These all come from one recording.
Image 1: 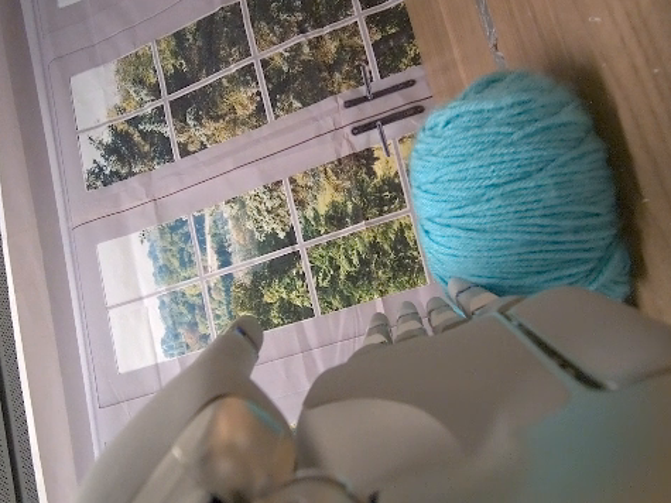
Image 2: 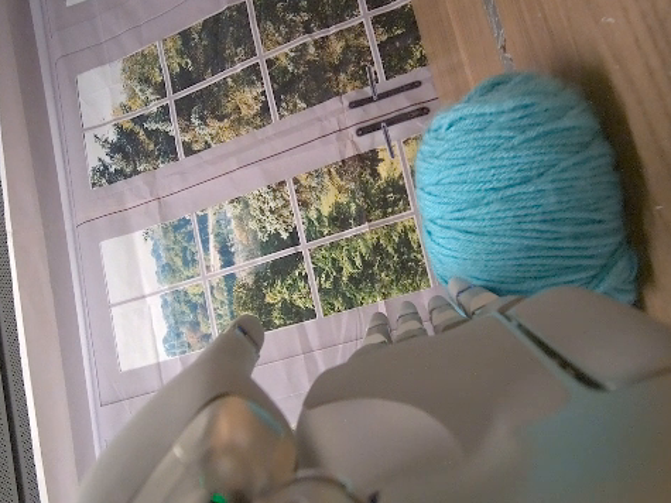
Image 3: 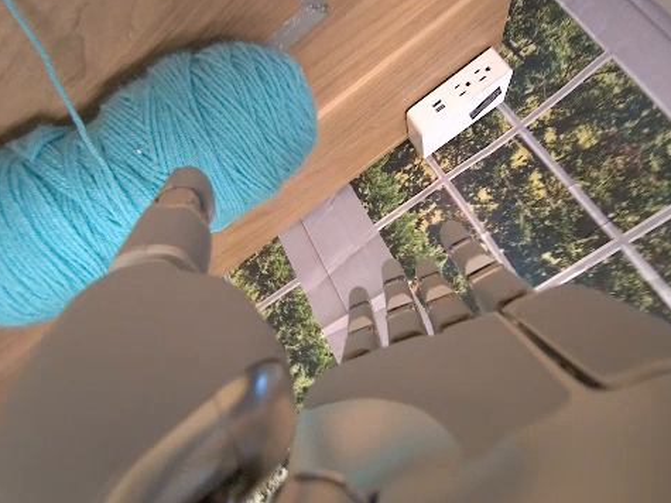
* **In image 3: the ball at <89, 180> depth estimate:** 208 mm
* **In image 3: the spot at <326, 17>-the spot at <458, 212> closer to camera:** the spot at <326, 17>
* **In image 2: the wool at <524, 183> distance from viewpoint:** 146 mm
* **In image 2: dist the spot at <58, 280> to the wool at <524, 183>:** 834 mm
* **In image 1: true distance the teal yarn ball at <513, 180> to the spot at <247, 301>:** 500 mm
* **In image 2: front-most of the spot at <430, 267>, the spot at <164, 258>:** the spot at <430, 267>
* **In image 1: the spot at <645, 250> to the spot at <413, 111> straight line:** 439 mm
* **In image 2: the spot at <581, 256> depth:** 147 mm
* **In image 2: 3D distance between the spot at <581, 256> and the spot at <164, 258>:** 644 mm
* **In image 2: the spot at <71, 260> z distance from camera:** 658 mm
